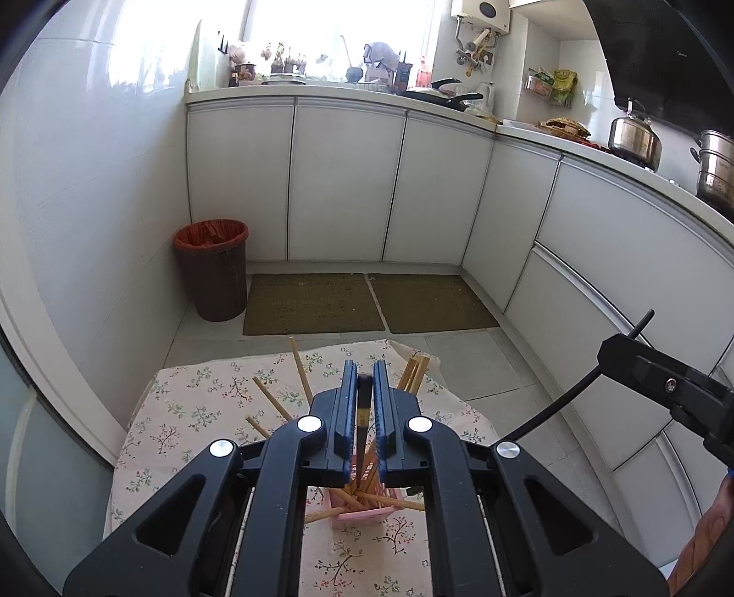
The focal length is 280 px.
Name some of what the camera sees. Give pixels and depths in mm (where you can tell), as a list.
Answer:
- dark chopstick (364, 413)
- floral tablecloth (193, 413): 363 mm
- pink holder (369, 515): 217 mm
- brown bin (212, 271): 793 mm

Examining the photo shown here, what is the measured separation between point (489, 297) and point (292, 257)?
0.87 m

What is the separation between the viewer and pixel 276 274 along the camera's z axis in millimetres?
1192

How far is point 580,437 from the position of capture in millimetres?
632

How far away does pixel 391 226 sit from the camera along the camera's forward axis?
3.759 feet

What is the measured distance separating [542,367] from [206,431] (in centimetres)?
99.5

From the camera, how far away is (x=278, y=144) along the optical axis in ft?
2.81

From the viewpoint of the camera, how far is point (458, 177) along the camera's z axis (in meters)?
1.06

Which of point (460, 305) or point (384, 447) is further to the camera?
point (460, 305)

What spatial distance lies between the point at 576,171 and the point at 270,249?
1.15 metres

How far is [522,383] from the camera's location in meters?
0.86

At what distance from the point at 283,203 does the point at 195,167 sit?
0.38m

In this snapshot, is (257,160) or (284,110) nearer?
(284,110)

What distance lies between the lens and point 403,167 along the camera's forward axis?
1.00 meters

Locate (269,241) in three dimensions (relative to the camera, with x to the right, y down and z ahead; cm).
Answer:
(-39.3, -23.6, 107.7)

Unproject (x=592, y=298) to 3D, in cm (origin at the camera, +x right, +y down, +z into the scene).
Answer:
(64.2, -0.6, 61.8)

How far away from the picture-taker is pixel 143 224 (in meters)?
0.58

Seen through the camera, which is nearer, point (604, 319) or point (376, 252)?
point (604, 319)
